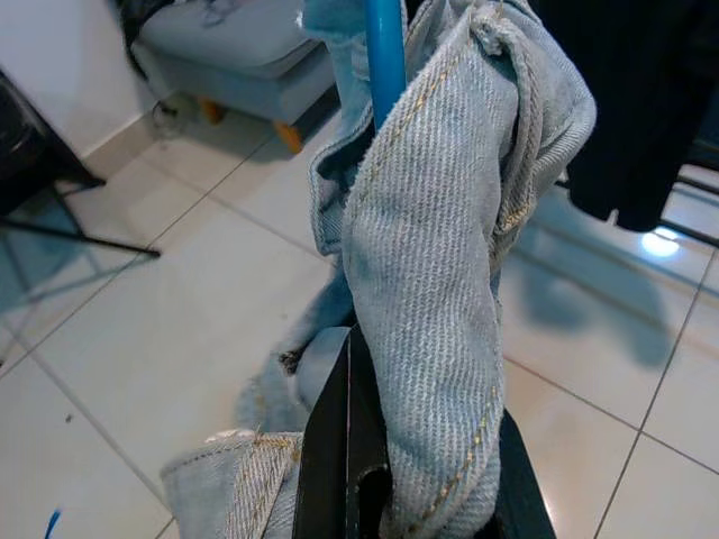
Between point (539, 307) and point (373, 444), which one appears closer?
point (373, 444)

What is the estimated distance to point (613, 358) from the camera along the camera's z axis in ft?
2.592

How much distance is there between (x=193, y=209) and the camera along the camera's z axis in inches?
44.87

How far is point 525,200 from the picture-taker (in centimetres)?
10.1

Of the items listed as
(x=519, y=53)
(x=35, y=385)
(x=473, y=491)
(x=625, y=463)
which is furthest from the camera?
(x=35, y=385)

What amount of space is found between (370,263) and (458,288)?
0.043 ft

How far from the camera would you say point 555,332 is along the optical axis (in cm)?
83.0

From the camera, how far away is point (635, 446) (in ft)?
2.356

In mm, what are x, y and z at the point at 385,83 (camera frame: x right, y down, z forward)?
(5, -34, 85)

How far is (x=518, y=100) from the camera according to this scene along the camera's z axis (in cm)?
8.3

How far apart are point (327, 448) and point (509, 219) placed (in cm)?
6.5

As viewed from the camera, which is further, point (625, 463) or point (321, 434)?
point (625, 463)

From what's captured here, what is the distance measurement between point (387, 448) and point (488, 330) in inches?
0.87

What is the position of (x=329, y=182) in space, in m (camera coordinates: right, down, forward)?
(-0.007, -0.021, 0.117)

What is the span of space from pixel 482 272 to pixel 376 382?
23 mm

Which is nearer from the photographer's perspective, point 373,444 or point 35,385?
point 373,444

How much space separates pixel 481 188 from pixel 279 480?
7.0 cm

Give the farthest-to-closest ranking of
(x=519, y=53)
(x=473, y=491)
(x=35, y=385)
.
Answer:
(x=35, y=385)
(x=519, y=53)
(x=473, y=491)

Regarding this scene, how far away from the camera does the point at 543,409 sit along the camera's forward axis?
774 mm

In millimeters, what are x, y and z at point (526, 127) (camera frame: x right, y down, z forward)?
(32, -26, 86)

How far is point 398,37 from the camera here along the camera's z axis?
0.280 feet

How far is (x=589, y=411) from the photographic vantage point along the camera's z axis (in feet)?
2.488

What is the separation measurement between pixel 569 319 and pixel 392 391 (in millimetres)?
867
